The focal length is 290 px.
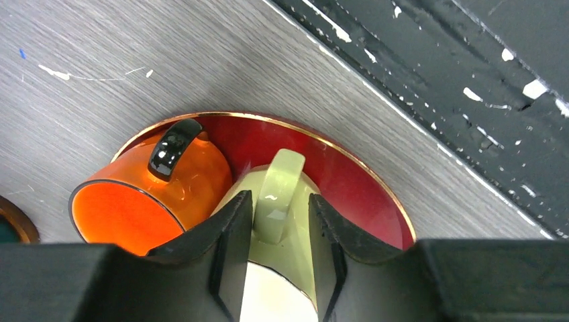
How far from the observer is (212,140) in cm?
23.8

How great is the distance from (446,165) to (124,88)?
26.1 cm

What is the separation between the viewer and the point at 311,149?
222mm

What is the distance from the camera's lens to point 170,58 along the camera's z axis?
0.705ft

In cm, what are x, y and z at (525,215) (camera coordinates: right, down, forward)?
(18.7, 4.1, 22.3)

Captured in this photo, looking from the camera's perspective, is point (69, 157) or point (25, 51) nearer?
point (25, 51)

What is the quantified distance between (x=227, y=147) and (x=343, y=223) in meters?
0.16

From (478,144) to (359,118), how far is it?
84 mm

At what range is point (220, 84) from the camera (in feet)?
0.71

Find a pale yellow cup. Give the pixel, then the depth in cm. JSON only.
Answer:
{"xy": [285, 221], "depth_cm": 15.6}

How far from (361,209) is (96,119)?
24.7 centimetres

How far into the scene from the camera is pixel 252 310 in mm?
149

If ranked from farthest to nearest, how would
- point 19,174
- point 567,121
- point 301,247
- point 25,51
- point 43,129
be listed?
1. point 19,174
2. point 43,129
3. point 25,51
4. point 567,121
5. point 301,247

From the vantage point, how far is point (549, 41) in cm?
16.1

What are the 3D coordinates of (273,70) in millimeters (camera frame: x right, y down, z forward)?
(-8, -65, 205)

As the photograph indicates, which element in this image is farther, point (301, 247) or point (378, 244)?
point (301, 247)

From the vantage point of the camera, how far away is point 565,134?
0.18m

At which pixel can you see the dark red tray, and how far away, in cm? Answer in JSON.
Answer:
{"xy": [362, 188], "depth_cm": 23.3}

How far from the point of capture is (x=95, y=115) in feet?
0.84

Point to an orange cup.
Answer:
(141,201)
